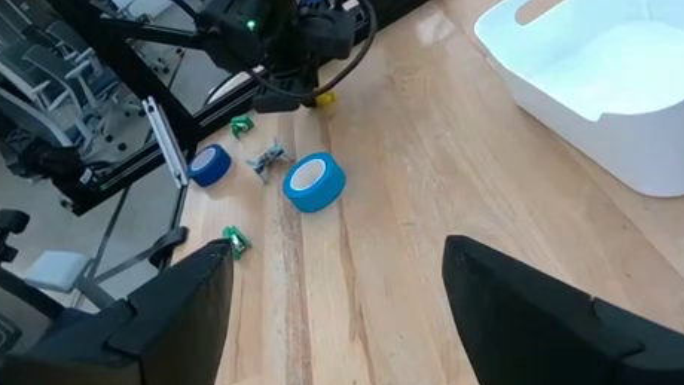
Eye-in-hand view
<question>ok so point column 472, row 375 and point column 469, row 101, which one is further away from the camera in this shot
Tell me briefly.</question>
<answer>That would be point column 469, row 101.</answer>
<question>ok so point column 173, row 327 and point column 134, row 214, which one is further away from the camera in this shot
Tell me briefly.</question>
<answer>That would be point column 134, row 214.</answer>
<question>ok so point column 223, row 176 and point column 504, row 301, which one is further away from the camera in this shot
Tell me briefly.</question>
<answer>That would be point column 223, row 176.</answer>
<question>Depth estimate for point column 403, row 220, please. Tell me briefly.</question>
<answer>It's about 41.6 cm away.</answer>
